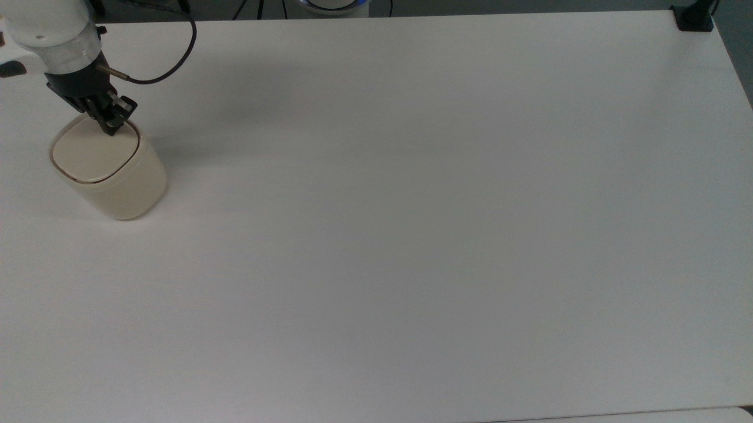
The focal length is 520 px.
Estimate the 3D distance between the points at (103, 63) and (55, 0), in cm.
13.2
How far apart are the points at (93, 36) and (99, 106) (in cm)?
12.9
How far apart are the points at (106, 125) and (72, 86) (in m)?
0.13
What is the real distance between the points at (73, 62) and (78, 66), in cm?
0.9
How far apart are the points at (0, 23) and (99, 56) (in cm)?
10.2
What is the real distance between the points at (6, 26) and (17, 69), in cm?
5.2
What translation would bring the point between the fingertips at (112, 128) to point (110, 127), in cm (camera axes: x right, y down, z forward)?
0.6, 0.1, -2.0
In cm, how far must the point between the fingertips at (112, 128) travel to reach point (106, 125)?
3.1
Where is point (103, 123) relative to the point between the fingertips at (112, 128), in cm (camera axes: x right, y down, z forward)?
0.5, -0.3, -3.6
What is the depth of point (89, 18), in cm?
61.0
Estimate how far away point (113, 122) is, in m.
0.75
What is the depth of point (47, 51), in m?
0.59
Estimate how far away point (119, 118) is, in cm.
73.7
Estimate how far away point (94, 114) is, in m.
0.76
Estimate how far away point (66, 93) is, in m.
0.67
